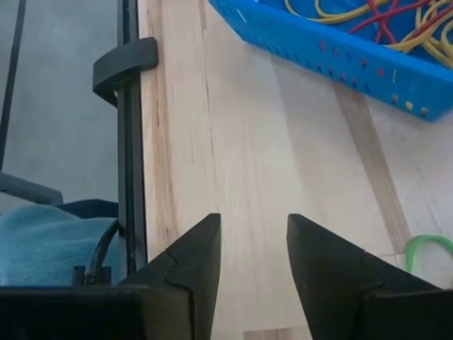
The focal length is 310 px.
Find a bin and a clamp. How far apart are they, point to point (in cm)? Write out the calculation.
Bin: pixel (366, 57), depth ~ 12.1 cm
Clamp: pixel (125, 60), depth ~ 23.1 cm
Offset in the image plane ~ 13.7 cm
Depth offset = 23.1 - 12.1 = 11.0 cm
Total distance = sqrt(offset in the image plane**2 + depth offset**2) = sqrt(13.7**2 + 11.0**2) = 17.6 cm
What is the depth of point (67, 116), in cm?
150.1
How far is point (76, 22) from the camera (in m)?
1.710
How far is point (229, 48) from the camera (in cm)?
20.8
